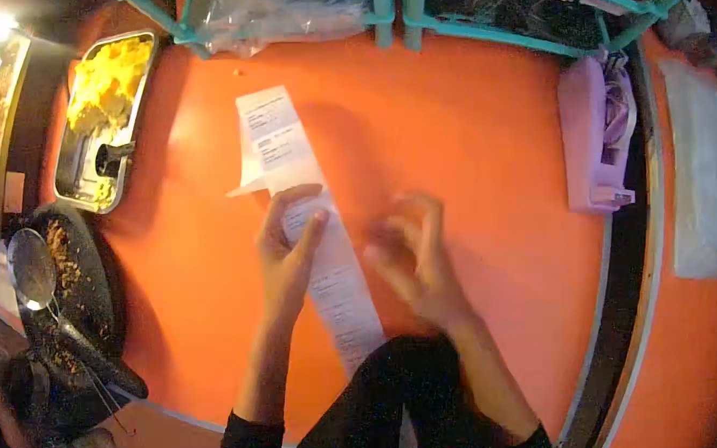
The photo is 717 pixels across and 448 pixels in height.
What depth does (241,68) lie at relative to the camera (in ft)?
1.366

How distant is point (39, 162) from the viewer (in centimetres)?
41.2

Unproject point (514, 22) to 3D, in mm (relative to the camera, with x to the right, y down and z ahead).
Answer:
(215, -266, 348)

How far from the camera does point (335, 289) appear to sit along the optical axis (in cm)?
35.7

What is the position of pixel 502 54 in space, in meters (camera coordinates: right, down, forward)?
(0.204, -0.229, 0.381)

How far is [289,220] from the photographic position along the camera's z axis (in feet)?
1.140

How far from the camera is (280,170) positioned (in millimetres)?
359

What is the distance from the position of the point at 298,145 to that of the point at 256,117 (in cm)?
6.4

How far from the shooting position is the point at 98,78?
38.5cm

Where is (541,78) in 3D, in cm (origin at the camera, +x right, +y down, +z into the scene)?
(26.2, -20.0, 38.0)

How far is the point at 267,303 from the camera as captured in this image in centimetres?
31.4

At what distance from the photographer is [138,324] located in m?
0.426

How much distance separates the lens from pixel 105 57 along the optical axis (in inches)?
15.59
